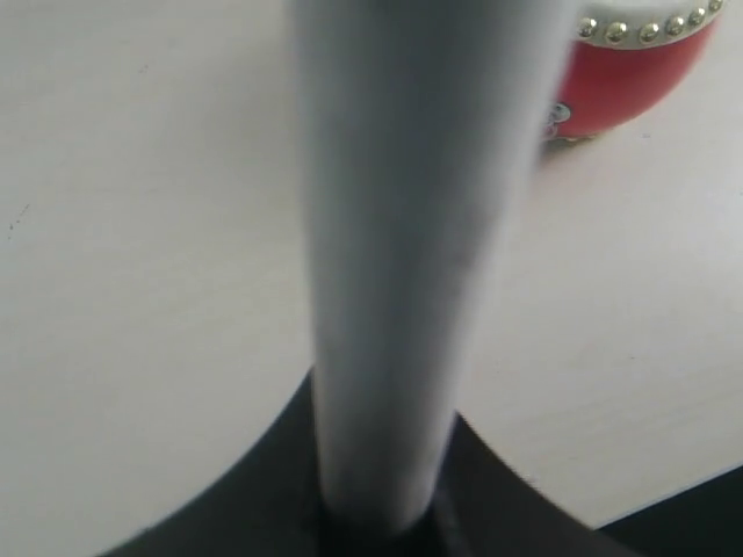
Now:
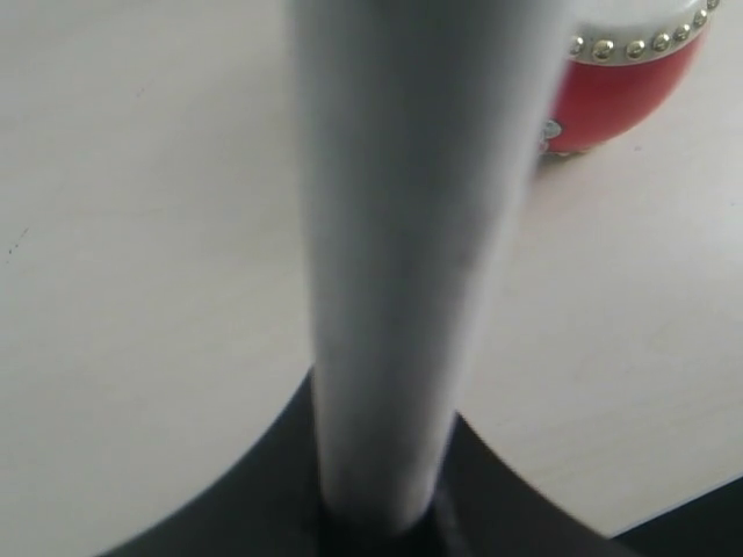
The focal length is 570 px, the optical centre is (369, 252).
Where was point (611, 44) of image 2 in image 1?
[624, 27]
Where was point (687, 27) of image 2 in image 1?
[702, 11]
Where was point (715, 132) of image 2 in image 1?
[726, 121]
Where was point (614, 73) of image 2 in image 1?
[626, 57]
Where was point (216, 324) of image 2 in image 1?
[217, 304]
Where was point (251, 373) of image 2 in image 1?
[251, 354]
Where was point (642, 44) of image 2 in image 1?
[656, 28]
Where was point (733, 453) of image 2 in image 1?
[732, 444]
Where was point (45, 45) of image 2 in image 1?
[48, 19]
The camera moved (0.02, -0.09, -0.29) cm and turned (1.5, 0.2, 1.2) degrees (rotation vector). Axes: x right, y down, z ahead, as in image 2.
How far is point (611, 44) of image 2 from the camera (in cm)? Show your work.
Match in image 1: (624, 27)
Lens distortion: small
Without the rotation = (624, 27) rotated by (-1.5, -0.2, -1.2) degrees = (615, 39)
Shift in y = 39 − 44 = -5 px, too small to triangulate
Depth ≈ 24.8 cm
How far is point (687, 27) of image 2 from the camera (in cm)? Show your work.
Match in image 1: (702, 11)
Lens distortion: small
Without the rotation = (702, 11) rotated by (-1.5, -0.2, -1.2) degrees = (691, 22)
Shift in y = 22 − 27 = -5 px, too small to triangulate
Depth ≈ 25.4 cm
